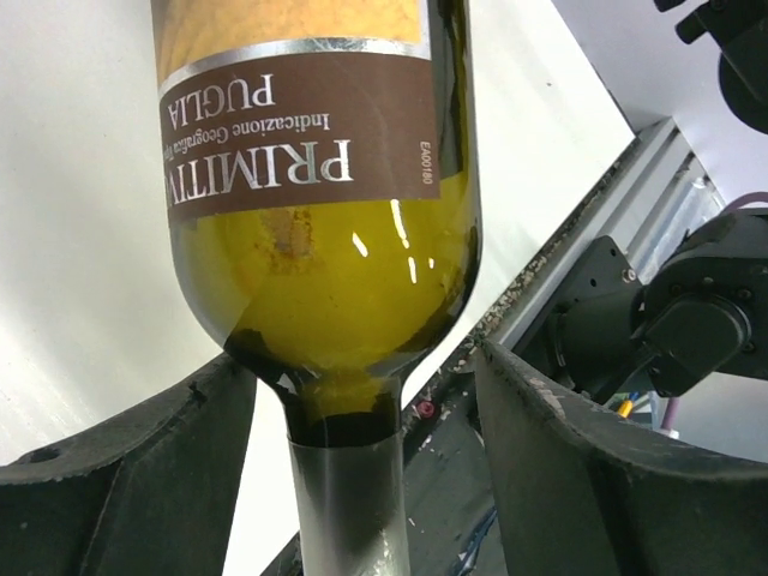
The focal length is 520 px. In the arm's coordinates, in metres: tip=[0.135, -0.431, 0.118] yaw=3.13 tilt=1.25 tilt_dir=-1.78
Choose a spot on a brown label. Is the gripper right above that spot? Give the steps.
Brown label: at (298, 129)
Spot straight below the gripper: (365, 354)
Error right in the picture ≈ -0.044 m
Error up in the picture ≈ 0.027 m
Picture right, in the arm's axes = (cos(yaw), sin(yaw)) = (cos(3.13), sin(3.13)) = (-1.000, 0.012)
Picture up, in the arm's axes = (-sin(yaw), cos(yaw)) = (-0.012, -1.000)
Move = error right · picture right + error up · picture up = -0.044 · (-1.000, 0.012) + 0.027 · (-0.012, -1.000) = (0.044, -0.028) m
Target = tip + move = (0.135, -0.431) + (0.044, -0.028) = (0.179, -0.459) m
Length of the move = √(0.044² + (-0.028)²) = 0.052 m
Lined up (within 0.02 m)? 0.052 ≥ 0.02, so no
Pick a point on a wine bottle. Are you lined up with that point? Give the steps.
Wine bottle: at (323, 203)
Spot straight below the gripper: (365, 354)
Error right in the picture ≈ -0.038 m
Error up in the picture ≈ 0.016 m
Picture right, in the arm's axes = (cos(yaw), sin(yaw)) = (cos(3.13), sin(3.13)) = (-1.000, 0.012)
Picture up, in the arm's axes = (-sin(yaw), cos(yaw)) = (-0.012, -1.000)
Move = error right · picture right + error up · picture up = -0.038 · (-1.000, 0.012) + 0.016 · (-0.012, -1.000) = (0.038, -0.016) m
Target = tip + move = (0.135, -0.431) + (0.038, -0.016) = (0.173, -0.447) m
Length of the move = √(0.038² + (-0.016)²) = 0.041 m
Lined up (within 0.02 m)? 0.041 ≥ 0.02, so no
